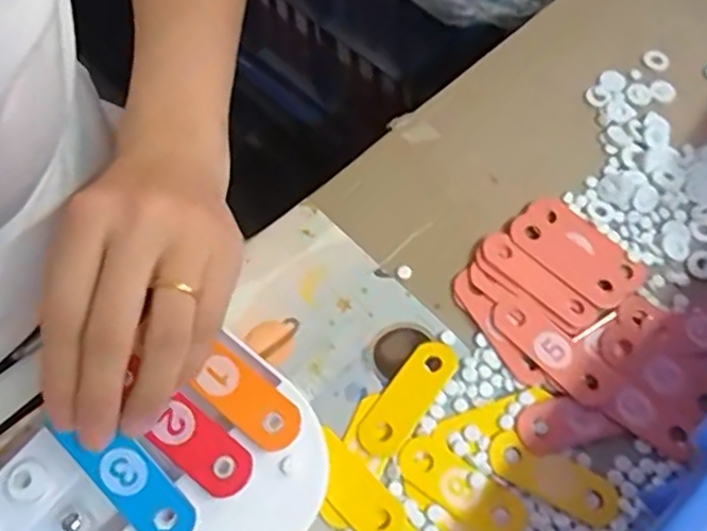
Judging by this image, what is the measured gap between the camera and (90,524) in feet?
0.97

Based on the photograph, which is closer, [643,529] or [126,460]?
[126,460]

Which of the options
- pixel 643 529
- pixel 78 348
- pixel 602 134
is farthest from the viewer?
pixel 602 134

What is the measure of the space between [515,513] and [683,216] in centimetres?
19.4

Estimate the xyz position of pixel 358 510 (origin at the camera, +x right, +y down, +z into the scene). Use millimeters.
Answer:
(2, 112, 308)

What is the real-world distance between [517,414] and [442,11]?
288 mm

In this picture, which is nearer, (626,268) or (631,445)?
(631,445)

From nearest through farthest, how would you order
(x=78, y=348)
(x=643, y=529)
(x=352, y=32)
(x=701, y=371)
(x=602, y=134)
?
(x=78, y=348) < (x=643, y=529) < (x=701, y=371) < (x=602, y=134) < (x=352, y=32)

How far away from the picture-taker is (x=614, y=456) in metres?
0.33

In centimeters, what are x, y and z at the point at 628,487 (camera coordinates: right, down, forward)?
(13.1, 10.5, 31.9)

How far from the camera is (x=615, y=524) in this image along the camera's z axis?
0.31 metres

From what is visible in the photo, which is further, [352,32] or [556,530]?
[352,32]

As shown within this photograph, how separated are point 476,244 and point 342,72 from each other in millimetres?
397

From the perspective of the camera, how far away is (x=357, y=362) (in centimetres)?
34.1

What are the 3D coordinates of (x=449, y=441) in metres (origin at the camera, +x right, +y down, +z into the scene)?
(0.046, 0.084, 0.322)

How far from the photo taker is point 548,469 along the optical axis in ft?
1.05

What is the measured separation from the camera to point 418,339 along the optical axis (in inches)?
13.58

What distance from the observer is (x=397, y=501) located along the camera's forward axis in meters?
0.31

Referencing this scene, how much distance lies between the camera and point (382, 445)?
0.32m

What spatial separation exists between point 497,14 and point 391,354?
26.6 centimetres

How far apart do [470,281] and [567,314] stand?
5.2 centimetres

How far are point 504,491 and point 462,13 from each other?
0.32m

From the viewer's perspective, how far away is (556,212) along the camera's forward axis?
1.231 feet
